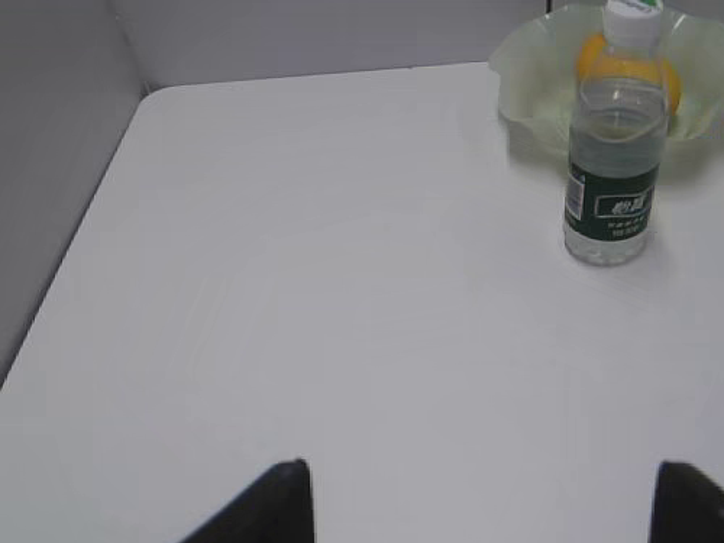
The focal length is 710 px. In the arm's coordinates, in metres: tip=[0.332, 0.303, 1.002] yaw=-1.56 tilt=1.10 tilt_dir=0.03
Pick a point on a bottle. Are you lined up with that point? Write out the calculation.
Bottle: at (616, 146)
Going straight down, the gripper lands: below the image
Offset right in the image ≈ 0.081 m
Offset up in the image ≈ 0.306 m
Image right, in the arm's axes = (cos(yaw), sin(yaw)) = (cos(-1.56), sin(-1.56)) = (0.011, -1.000)
Image up, in the arm's axes = (-sin(yaw), cos(yaw)) = (1.000, 0.011)
Move = offset right × image right + offset up × image up = 0.081 × (0.011, -1.000) + 0.306 × (1.000, 0.011) = (0.307, -0.078) m
Goal = tip + move = (0.332, 0.303) + (0.307, -0.078) = (0.639, 0.225) m
Length of the move = √(0.307² + (-0.078)²) = 0.317 m
Lined up (within 0.02 m)? 0.317 ≥ 0.02, so no
